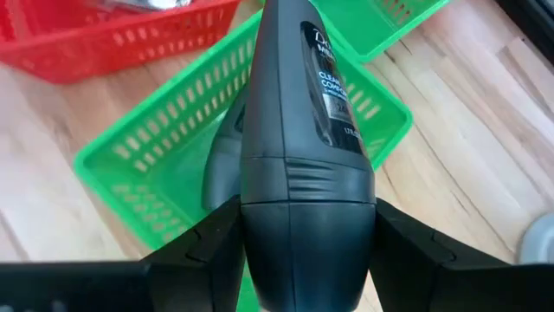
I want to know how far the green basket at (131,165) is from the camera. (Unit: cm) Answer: 16.2 centimeters
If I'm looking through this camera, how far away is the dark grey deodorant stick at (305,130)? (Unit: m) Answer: 0.081 meters
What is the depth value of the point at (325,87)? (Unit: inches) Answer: 3.5 inches
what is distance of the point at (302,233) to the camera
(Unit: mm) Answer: 75 millimeters
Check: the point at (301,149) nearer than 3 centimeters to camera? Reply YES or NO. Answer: NO
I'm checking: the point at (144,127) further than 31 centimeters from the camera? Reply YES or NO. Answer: NO
